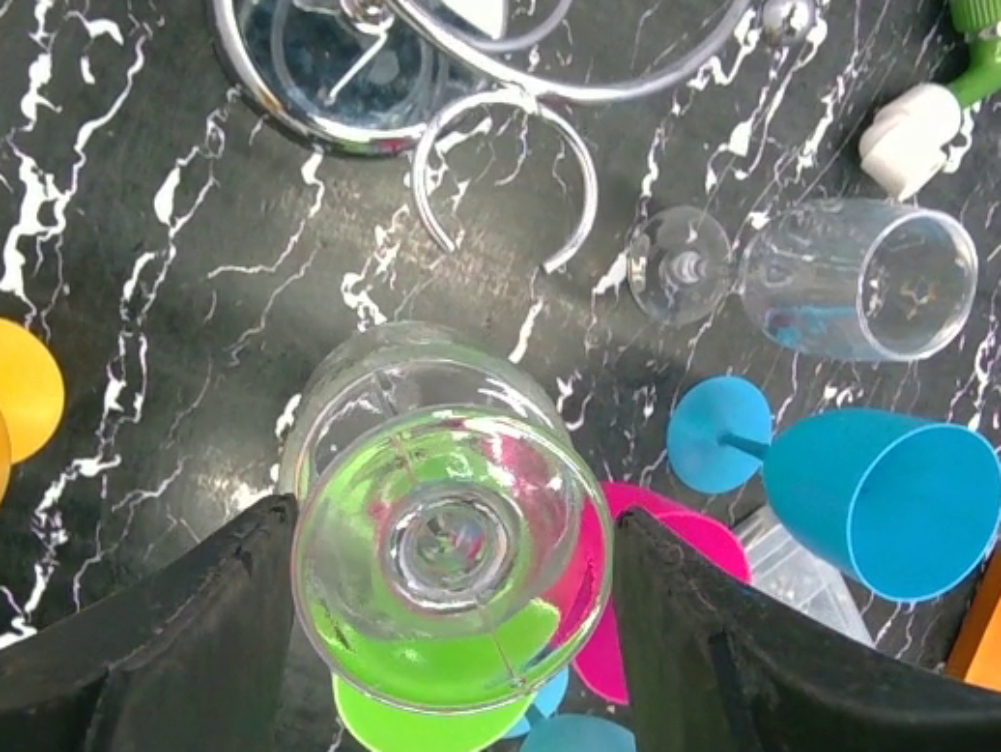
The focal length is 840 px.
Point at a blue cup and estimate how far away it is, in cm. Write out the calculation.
Pixel: (928, 486)
Opposite edges: (865, 585), (897, 414)
Size in pixels = sqrt((897 - 865)**2 + (585 - 414)**2) = 174 px
Actual size ~ 8.1 cm
Depth = focal length * actual size / size in pixels = 840 * 8.1 / 174 = 39.1 cm
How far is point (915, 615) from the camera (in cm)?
60.1
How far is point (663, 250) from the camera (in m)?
0.481
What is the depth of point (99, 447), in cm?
41.9
